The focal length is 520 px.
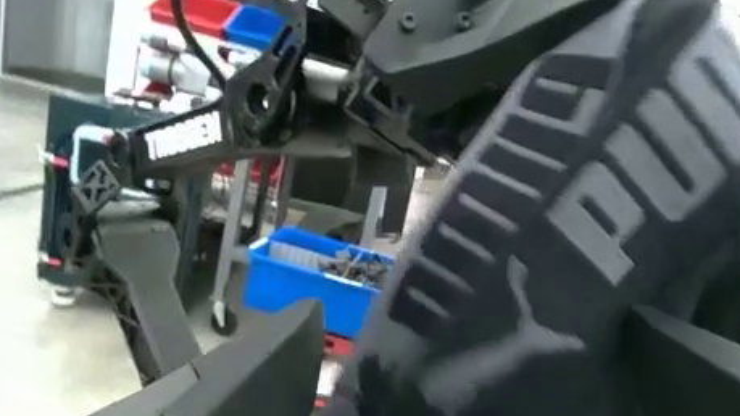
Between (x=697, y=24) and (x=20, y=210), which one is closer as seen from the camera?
(x=697, y=24)

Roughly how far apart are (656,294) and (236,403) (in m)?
0.080

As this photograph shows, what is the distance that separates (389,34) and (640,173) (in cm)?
10.1

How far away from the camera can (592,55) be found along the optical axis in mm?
100

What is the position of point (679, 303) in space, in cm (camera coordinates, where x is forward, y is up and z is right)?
(9.9, -2.0, 6.3)

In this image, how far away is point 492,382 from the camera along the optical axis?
0.096m

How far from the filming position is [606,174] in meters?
0.095

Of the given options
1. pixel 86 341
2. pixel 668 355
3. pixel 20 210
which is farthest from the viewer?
pixel 20 210

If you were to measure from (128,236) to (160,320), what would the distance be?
77 mm

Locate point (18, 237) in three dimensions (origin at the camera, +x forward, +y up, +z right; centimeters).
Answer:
(290.3, -16.1, -181.0)

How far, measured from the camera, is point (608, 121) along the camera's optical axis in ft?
0.313

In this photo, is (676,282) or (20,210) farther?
(20,210)

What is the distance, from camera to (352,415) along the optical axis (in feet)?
0.345

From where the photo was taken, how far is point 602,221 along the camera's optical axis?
95mm

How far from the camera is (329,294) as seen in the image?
1.750 m

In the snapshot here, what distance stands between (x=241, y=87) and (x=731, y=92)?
0.282m

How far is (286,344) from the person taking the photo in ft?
0.278

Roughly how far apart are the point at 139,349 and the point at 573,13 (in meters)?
0.436

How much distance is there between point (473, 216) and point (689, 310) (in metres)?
0.050

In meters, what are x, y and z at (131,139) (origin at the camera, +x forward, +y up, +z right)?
(0.423, 0.052, -0.180)

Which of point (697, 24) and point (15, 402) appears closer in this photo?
point (697, 24)

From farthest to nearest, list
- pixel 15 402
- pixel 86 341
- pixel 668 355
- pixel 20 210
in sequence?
1. pixel 20 210
2. pixel 86 341
3. pixel 15 402
4. pixel 668 355

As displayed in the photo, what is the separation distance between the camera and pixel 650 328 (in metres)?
0.089
